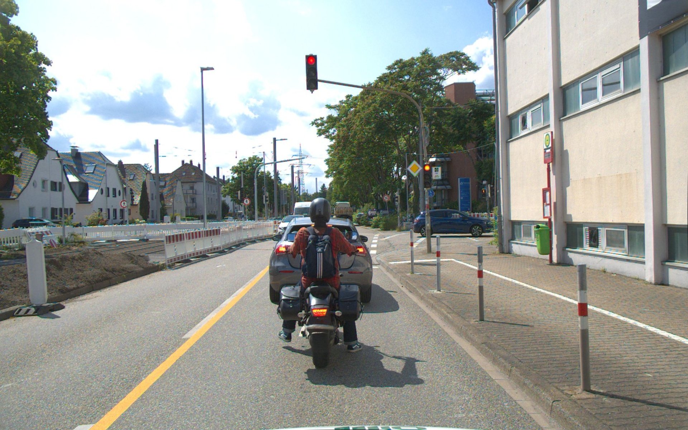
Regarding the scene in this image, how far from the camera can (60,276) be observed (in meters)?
12.6

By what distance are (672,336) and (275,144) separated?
52.4 m

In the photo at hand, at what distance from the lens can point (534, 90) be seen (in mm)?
16373

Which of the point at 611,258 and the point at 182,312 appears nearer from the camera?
the point at 182,312

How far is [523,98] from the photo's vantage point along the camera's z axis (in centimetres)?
1728

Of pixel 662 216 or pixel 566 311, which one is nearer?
pixel 566 311

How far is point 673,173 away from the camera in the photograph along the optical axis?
10007 mm

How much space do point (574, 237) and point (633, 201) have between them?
3265mm

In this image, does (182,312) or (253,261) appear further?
(253,261)

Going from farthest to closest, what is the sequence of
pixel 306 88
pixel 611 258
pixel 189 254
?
1. pixel 189 254
2. pixel 306 88
3. pixel 611 258

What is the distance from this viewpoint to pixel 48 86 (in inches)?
1043

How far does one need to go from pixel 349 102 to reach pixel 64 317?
63.8 metres

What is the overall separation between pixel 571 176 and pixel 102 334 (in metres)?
11.1

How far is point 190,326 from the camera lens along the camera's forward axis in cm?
804

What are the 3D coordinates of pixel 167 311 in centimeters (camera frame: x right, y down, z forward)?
(-301, 157, 956)

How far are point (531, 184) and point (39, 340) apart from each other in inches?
527

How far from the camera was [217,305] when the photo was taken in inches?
381

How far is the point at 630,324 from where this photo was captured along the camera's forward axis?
6.96 m

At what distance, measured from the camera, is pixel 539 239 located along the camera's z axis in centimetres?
1459

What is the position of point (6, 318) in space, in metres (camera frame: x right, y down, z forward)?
(-5.56, 1.65, 9.38)

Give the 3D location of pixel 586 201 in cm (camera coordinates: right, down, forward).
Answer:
(547, -23, 1337)

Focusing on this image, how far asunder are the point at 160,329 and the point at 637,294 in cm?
726

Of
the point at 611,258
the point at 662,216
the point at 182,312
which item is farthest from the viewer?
the point at 611,258
